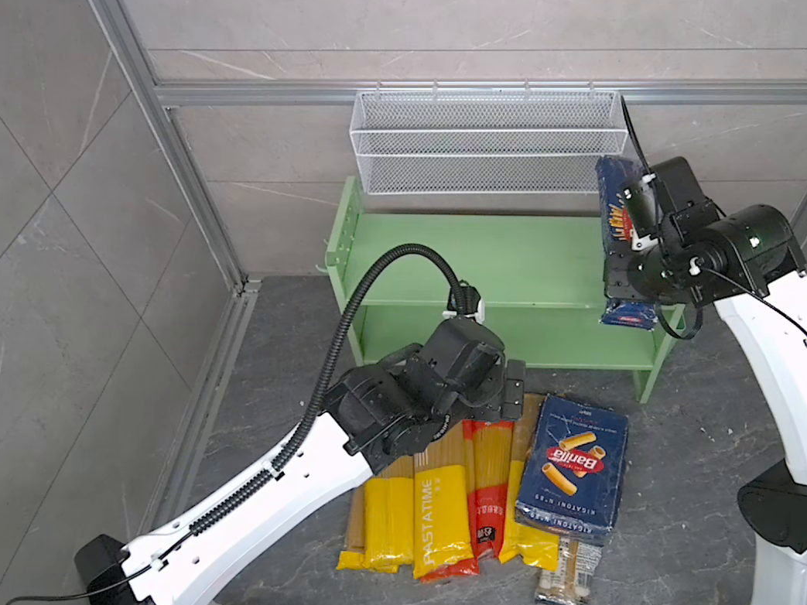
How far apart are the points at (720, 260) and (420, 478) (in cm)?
60.0
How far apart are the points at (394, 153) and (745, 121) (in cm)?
61.4
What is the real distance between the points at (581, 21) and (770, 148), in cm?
43.9
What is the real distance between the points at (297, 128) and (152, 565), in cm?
79.7
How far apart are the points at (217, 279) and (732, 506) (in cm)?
109.1
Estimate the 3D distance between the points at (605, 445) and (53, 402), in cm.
78.0
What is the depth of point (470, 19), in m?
0.856
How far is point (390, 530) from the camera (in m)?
0.835
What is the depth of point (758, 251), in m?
0.462
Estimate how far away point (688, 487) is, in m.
0.929
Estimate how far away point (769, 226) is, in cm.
47.1
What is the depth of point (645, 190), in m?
0.533
